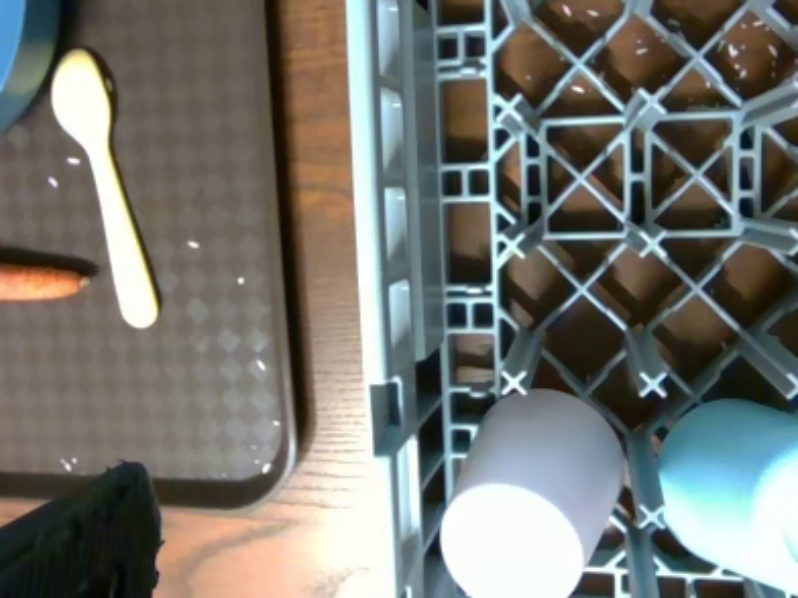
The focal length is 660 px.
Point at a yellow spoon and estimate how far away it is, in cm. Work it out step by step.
Pixel: (80, 98)
Endpoints: (68, 53), (136, 325)
Size in pixels = √((136 − 68)² + (325 − 53)²) = 280 px
Actual size ≈ 15.8 cm
Depth = focal length × actual size ÷ size in pixels = 660 × 15.8 ÷ 280 = 37.2 cm
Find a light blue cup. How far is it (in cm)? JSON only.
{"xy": [746, 452], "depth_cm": 25.1}
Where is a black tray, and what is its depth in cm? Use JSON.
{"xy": [35, 391], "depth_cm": 40.5}
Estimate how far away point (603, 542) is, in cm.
34.9
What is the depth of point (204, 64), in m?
0.359
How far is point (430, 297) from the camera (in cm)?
32.0
